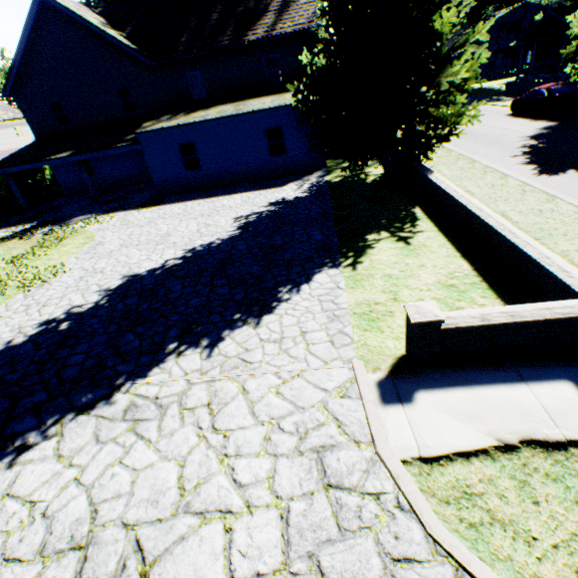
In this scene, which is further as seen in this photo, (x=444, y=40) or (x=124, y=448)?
(x=444, y=40)

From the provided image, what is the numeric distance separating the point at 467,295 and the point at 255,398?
14.8 feet

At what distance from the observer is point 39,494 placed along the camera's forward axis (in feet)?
14.0

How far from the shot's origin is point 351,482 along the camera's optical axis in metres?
3.72

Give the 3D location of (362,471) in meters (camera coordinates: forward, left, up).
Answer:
(3.81, -0.87, -2.14)

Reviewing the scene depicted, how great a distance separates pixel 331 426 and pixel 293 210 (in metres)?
9.49

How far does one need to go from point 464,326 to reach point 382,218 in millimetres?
6454

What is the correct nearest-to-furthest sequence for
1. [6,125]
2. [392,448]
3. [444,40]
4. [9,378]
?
[392,448], [9,378], [444,40], [6,125]

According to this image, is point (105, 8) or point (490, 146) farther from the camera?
point (105, 8)

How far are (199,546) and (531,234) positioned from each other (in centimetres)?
898

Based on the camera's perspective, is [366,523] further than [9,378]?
No

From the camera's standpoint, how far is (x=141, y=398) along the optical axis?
545 cm

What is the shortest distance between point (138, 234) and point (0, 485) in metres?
10.3

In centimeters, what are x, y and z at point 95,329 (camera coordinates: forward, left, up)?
(755, 455, -95)

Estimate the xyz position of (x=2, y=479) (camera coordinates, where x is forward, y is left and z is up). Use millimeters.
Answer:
(4558, 3985, -2637)

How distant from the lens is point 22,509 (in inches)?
162

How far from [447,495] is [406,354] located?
2.13 metres

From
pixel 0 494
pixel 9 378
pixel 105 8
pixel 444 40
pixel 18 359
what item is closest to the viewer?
pixel 0 494

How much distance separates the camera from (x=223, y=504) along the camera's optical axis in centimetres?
377

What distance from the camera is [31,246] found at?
14.4m

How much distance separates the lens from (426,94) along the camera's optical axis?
35.0ft

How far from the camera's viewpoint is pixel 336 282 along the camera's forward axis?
7.51 meters

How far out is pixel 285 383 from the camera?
5.18 m
